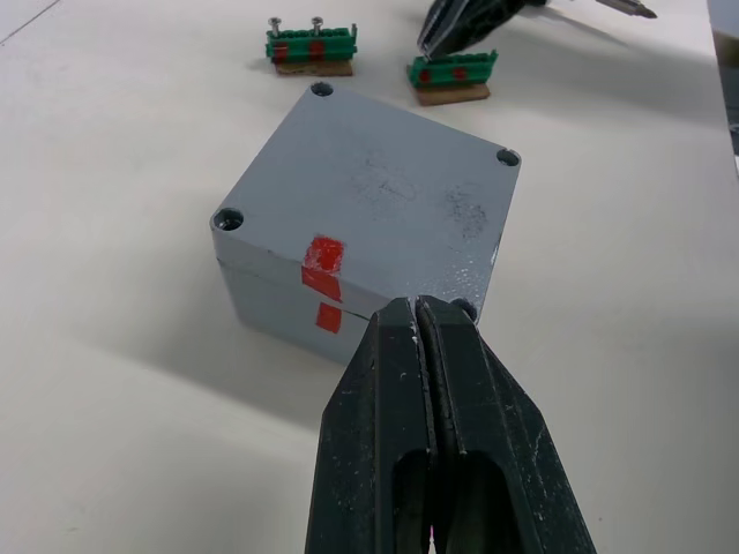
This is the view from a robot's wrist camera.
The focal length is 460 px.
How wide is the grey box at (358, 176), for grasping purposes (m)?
0.074

